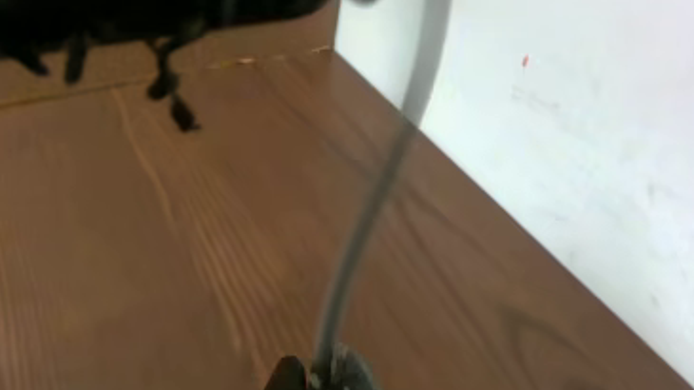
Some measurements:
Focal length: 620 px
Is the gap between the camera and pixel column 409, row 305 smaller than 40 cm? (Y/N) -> N
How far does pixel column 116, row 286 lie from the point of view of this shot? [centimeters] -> About 56.8 cm
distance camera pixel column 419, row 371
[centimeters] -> About 54.3 cm
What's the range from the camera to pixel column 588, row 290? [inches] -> About 25.3 in
